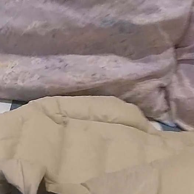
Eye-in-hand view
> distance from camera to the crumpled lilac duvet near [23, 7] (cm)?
About 29.2 cm.
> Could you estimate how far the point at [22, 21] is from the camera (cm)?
Its depth is about 29.6 cm.
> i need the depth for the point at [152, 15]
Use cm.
33.2 cm.
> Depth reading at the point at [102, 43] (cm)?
33.8 cm or so.
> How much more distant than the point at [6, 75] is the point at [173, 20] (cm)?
Just about 4.6 cm.
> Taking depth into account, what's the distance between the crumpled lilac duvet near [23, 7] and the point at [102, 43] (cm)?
Close to 12.7 cm.
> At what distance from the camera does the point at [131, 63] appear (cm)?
Depth: 36.1 cm.
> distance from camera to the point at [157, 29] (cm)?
It's roughly 34.3 cm from the lens.
